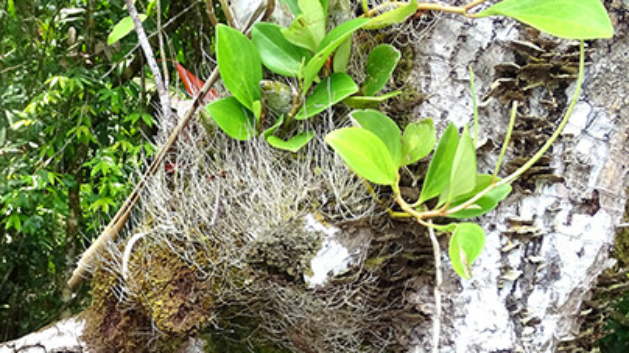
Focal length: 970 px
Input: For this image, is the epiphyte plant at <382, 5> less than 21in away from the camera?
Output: No
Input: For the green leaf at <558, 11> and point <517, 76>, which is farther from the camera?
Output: Point <517, 76> is farther.
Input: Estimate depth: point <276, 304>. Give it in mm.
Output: 761mm, roughly.
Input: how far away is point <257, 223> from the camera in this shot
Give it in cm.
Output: 72cm.
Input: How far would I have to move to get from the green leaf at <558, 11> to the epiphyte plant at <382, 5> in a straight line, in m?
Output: I get 0.12m.
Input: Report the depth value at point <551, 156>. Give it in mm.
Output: 731mm from the camera.
